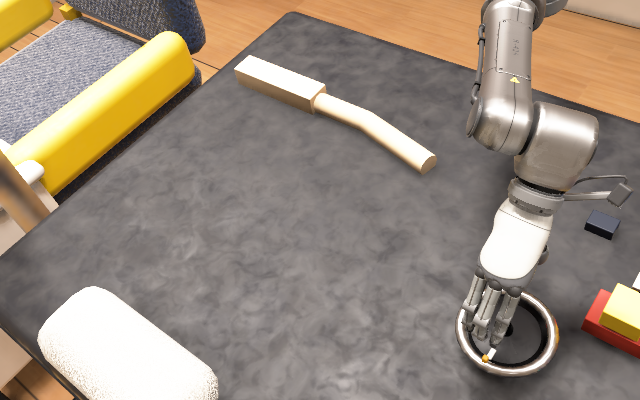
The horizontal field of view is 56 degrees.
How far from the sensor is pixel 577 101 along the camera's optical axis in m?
2.271

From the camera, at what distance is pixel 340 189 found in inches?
44.75

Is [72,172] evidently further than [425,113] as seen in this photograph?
Yes

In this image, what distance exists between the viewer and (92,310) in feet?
3.069

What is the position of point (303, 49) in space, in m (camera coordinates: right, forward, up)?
(-0.039, 1.429, 0.357)

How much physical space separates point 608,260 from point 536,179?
0.353 meters

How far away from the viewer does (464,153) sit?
3.768ft

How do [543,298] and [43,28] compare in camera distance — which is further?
[43,28]

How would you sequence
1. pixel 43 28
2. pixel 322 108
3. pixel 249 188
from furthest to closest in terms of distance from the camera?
1. pixel 43 28
2. pixel 322 108
3. pixel 249 188

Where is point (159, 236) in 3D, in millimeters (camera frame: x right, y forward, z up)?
(-301, 1128, -68)

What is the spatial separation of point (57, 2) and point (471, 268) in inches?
123.05

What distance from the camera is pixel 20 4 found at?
209.1 cm

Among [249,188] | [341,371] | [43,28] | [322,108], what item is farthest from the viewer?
[43,28]

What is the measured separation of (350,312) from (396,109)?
18.84 inches

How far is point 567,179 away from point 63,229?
0.924m

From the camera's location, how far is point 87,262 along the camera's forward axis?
111.4cm

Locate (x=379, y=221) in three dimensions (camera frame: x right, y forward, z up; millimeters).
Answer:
(106, 1076, -38)

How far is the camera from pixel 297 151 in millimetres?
1217

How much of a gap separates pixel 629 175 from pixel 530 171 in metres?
0.466

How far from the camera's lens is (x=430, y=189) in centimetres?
110.5

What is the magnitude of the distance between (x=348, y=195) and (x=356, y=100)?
0.263m

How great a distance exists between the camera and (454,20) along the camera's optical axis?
8.849 ft

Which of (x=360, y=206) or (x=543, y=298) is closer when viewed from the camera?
(x=543, y=298)
